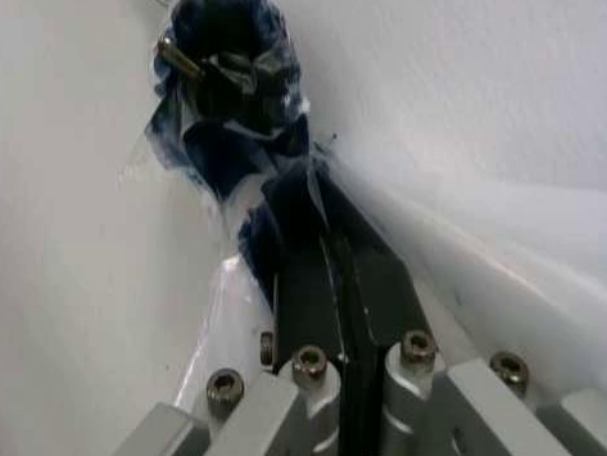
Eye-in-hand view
- the spot at (0,3) depth from viewpoint: 20.7 centimetres.
- the spot at (487,287) depth from viewpoint: 11.8 centimetres.
- the spot at (21,454) depth from viewpoint: 44.2 centimetres.
- the spot at (407,138) depth from viewpoint: 12.1 centimetres.
- the spot at (593,10) depth from viewpoint: 9.3 centimetres.
- the spot at (434,290) depth from viewpoint: 12.5 centimetres.
- measured depth of the spot at (341,287): 11.3 centimetres.
